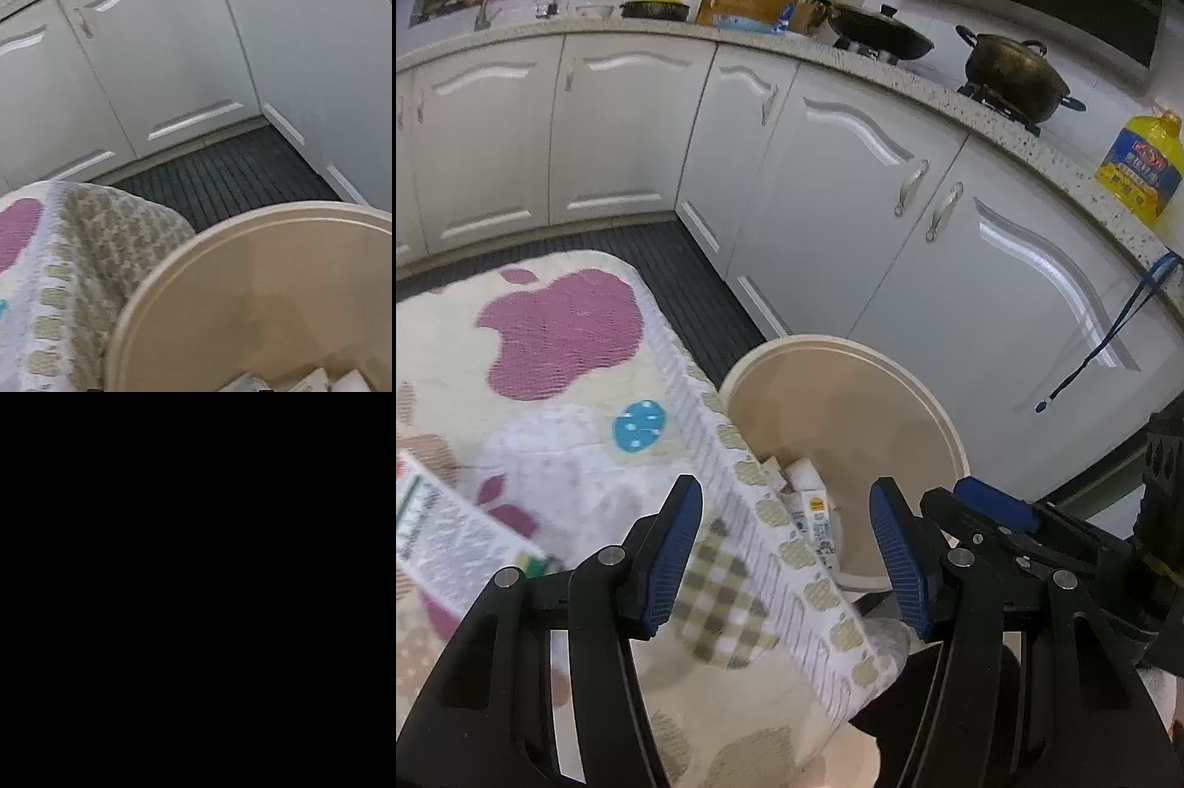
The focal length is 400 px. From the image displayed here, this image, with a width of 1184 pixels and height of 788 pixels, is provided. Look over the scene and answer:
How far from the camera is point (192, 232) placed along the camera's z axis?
0.57 metres

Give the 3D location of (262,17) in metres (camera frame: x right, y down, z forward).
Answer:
(0.169, -0.467, 0.942)

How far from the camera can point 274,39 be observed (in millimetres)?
947

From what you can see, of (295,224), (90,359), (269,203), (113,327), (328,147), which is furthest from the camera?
(269,203)

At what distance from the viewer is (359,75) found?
0.60 metres

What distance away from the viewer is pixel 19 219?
0.33m

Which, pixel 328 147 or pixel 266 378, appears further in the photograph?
pixel 328 147

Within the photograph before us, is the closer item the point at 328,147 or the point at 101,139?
the point at 328,147

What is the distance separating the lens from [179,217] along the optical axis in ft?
1.83

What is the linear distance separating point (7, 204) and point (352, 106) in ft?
1.92

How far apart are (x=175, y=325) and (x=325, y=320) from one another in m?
0.16

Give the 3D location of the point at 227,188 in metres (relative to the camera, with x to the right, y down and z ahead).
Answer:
(0.093, -0.022, 1.189)

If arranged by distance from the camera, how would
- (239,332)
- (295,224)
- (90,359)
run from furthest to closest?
(239,332)
(295,224)
(90,359)

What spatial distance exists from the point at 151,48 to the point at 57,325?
114.6 centimetres

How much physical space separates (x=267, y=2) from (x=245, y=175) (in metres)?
0.54

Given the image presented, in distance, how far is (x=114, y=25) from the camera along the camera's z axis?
3.786ft

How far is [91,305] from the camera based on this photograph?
0.26 m

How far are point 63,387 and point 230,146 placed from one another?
1.25 meters

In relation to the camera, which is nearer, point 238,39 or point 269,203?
point 269,203

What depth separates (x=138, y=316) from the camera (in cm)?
29.0

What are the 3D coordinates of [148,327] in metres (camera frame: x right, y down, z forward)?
(-0.037, 0.102, 0.294)

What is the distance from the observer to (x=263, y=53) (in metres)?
1.08

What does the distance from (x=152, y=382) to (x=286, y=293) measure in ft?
0.51
